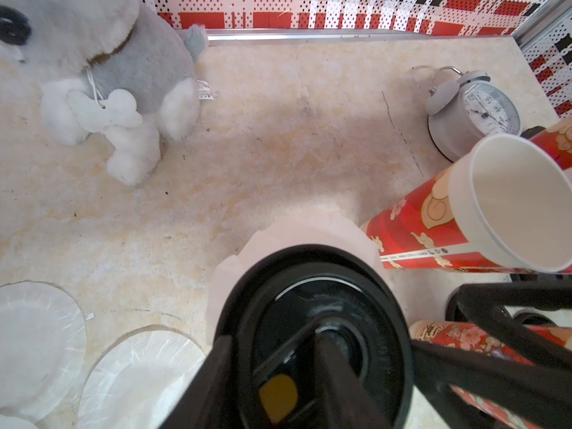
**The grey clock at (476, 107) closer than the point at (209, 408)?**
No

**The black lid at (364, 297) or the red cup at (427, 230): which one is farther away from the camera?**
red cup

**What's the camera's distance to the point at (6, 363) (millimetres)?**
205

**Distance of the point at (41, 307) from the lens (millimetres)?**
220

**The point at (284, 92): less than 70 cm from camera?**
Yes

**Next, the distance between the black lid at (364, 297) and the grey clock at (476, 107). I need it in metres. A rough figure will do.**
0.40

